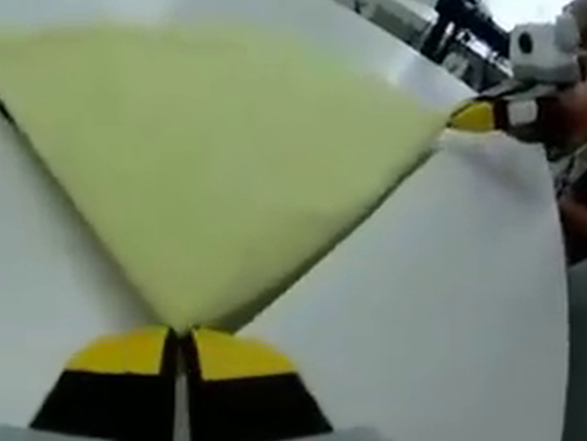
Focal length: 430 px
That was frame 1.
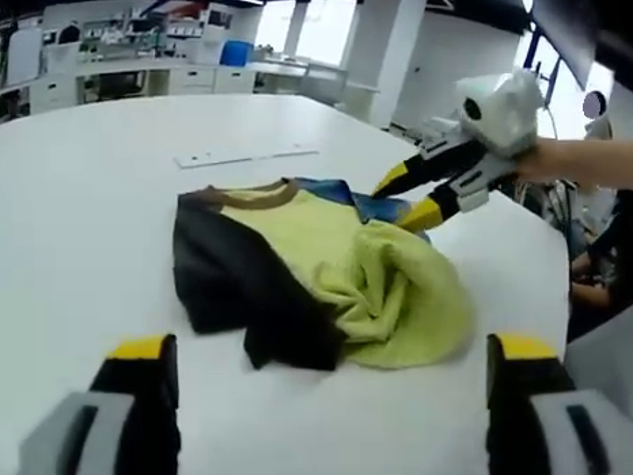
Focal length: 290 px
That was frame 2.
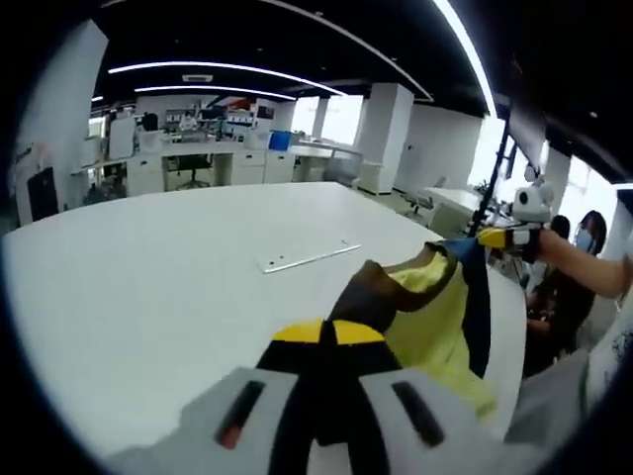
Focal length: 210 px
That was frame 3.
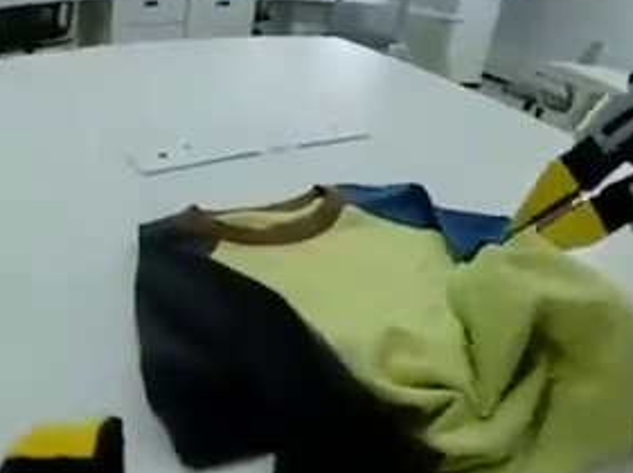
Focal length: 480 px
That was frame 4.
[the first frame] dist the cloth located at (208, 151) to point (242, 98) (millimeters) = 78
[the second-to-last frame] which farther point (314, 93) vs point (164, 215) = point (314, 93)
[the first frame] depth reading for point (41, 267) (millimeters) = 126
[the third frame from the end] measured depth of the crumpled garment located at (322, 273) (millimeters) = 223
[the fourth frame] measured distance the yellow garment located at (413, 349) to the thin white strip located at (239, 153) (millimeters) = 336
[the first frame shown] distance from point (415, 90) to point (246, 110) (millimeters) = 352
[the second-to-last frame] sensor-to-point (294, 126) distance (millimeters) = 6548
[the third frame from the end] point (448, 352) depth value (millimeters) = 237
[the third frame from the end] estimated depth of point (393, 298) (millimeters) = 224
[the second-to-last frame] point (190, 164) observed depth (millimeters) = 2491
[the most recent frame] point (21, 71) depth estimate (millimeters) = 691
